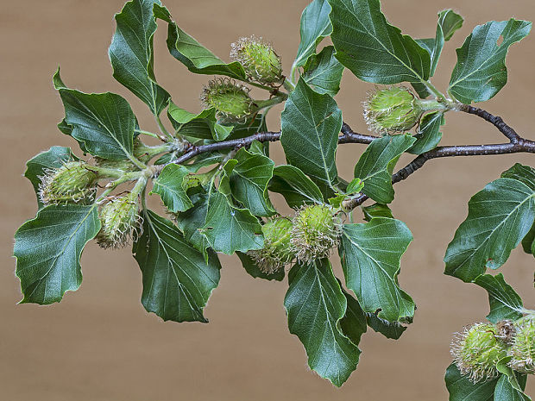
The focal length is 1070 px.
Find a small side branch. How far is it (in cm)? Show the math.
Pixel: (493, 122)
Edges: (462, 104), (520, 139)
Apparent size = sqrt((520 - 462)^2 + (139 - 104)^2) = 68 px
Physical size: about 2.9 cm
Depth = focal length * physical size / apparent size = 1070 * 2.9 / 68 = 45.6 cm
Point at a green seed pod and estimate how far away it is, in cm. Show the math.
Pixel: (524, 346)
Edges: (521, 372), (526, 316)
Apparent size = sqrt((526 - 521)^2 + (372 - 316)^2) = 56 px
Physical size: about 2.3 cm
Depth = focal length * physical size / apparent size = 1070 * 2.3 / 56 = 43.9 cm
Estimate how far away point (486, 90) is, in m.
0.450
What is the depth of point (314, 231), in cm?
43.6
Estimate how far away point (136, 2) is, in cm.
46.5
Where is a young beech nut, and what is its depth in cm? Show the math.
Pixel: (392, 109)
Edges: (364, 113), (423, 107)
Apparent size = sqrt((423 - 364)^2 + (113 - 107)^2) = 59 px
Physical size: about 2.5 cm
Depth = focal length * physical size / apparent size = 1070 * 2.5 / 59 = 45.3 cm
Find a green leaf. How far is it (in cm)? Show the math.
Pixel: (320, 320)
Edges: (304, 265), (339, 385)
Apparent size = sqrt((339 - 304)^2 + (385 - 265)^2) = 125 px
Physical size: about 5.3 cm
Depth = focal length * physical size / apparent size = 1070 * 5.3 / 125 = 45.4 cm
